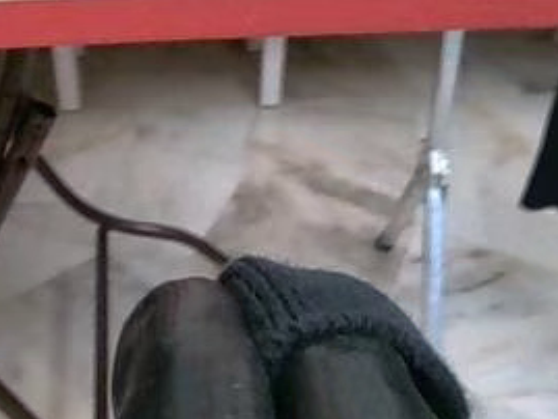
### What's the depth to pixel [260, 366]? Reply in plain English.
That's 7.7 cm.

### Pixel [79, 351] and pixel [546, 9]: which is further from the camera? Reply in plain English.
Farther: pixel [79, 351]

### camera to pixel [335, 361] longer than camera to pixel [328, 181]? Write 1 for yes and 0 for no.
0

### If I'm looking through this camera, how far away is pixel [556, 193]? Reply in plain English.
The camera is 114.2 cm from pixel [556, 193].

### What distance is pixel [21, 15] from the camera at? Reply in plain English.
Roughly 28.2 cm.

